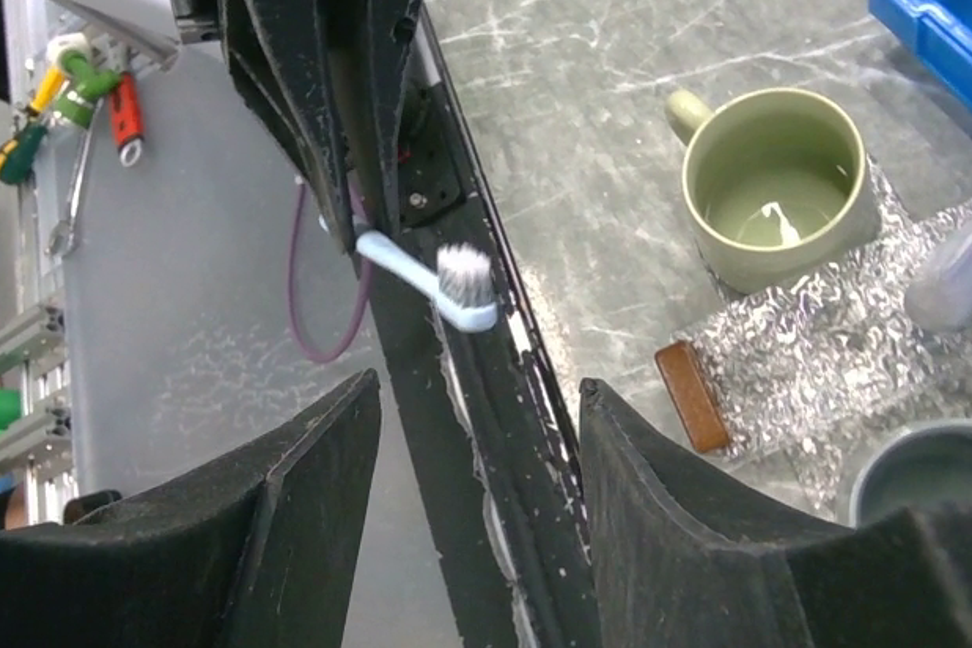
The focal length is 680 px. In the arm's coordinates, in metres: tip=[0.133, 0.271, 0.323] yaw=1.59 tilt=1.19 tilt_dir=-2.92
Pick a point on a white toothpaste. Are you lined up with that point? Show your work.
White toothpaste: at (966, 257)
Where the gripper would land if lowered vertically: (721, 459)
Gap right in the image ≈ 0.118 m
Gap up in the image ≈ 0.061 m
Image right, in the arm's axes = (cos(yaw), sin(yaw)) = (cos(1.59), sin(1.59)) = (-0.019, 1.000)
Image up, in the arm's axes = (-sin(yaw), cos(yaw)) = (-1.000, -0.019)
Move = gap right × image right + gap up × image up = 0.118 × (-0.019, 1.000) + 0.061 × (-1.000, -0.019) = (-0.063, 0.117) m
Target = tip + move = (0.133, 0.271) + (-0.063, 0.117) = (0.070, 0.388) m
Distance to move = √((-0.063)² + 0.117²) = 0.133 m
Lined up (within 0.02 m)? 0.133 ≥ 0.02, so no
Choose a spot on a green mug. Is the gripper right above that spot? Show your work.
Green mug: at (769, 181)
Where the gripper would land if lowered vertically: (721, 459)
Gap right in the image ≈ 0.045 m
Gap up in the image ≈ 0.171 m
Image right, in the arm's axes = (cos(yaw), sin(yaw)) = (cos(1.59), sin(1.59)) = (-0.019, 1.000)
Image up, in the arm's axes = (-sin(yaw), cos(yaw)) = (-1.000, -0.019)
Move = gap right × image right + gap up × image up = 0.045 × (-0.019, 1.000) + 0.171 × (-1.000, -0.019) = (-0.172, 0.042) m
Target = tip + move = (0.133, 0.271) + (-0.172, 0.042) = (-0.039, 0.313) m
Distance to move = √((-0.172)² + 0.042²) = 0.177 m
Lined up (within 0.02 m)? 0.177 ≥ 0.02, so no
